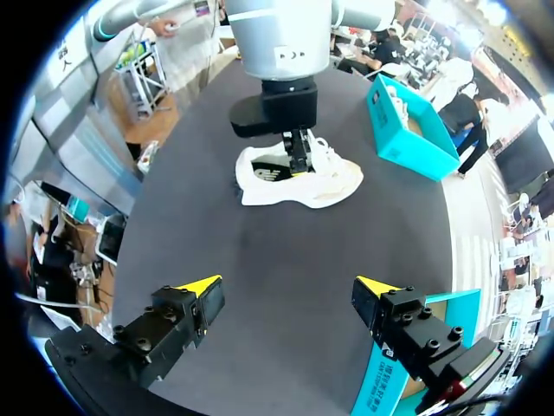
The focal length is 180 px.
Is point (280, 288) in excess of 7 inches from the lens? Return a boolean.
True
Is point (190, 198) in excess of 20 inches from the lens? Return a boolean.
False
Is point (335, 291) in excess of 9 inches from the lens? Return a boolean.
True
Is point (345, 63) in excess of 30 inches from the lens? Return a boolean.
True
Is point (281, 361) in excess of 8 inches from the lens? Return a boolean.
True
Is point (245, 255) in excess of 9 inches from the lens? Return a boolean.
True
